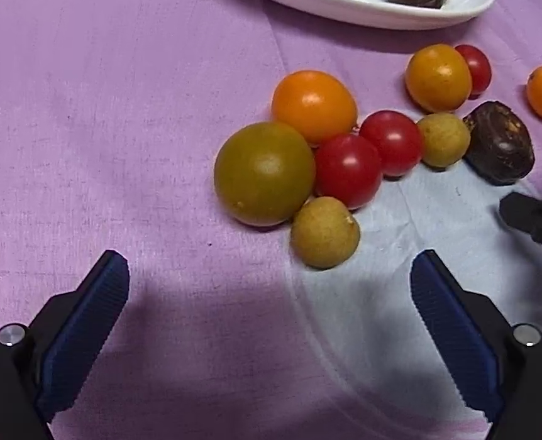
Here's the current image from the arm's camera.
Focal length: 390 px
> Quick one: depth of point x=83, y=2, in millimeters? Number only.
198
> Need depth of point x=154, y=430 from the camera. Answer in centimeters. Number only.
11.7
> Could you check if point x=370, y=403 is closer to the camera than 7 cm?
No.
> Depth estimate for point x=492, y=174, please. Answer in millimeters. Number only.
173
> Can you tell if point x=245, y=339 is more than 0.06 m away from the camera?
Yes.
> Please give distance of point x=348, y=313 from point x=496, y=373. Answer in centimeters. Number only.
7.9
